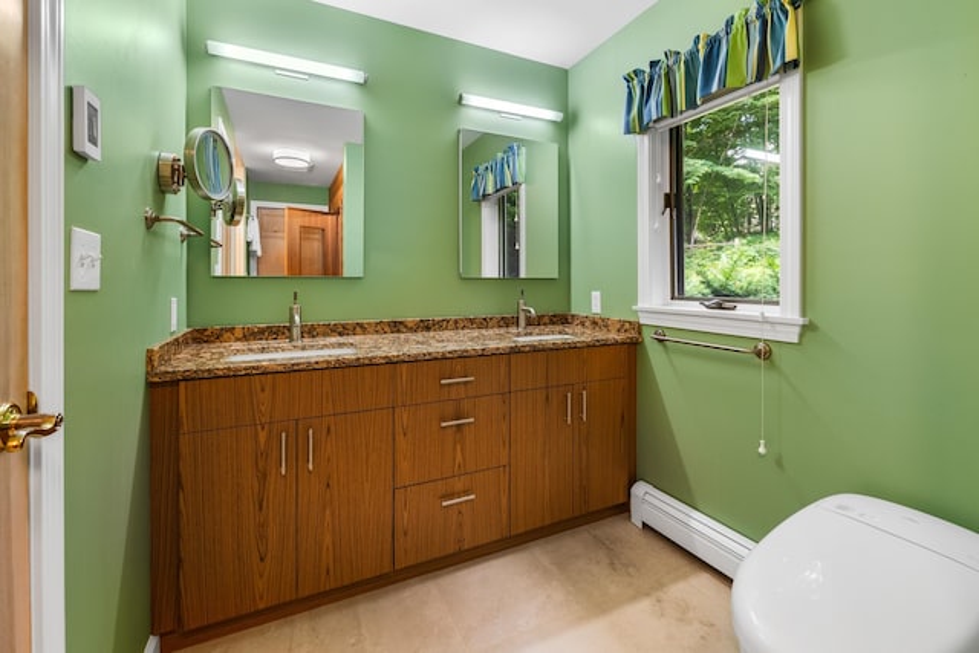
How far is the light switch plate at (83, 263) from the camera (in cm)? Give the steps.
Edge pixels: (86, 229), (85, 291)
Physical size ~ 11.8 cm
Size in pixels = sqrt((86 - 85)**2 + (291 - 229)**2) = 62 px
Focal length ~ 460 px
Depth = focal length * physical size / size in pixels = 460 * 11.8 / 62 = 87.5 cm
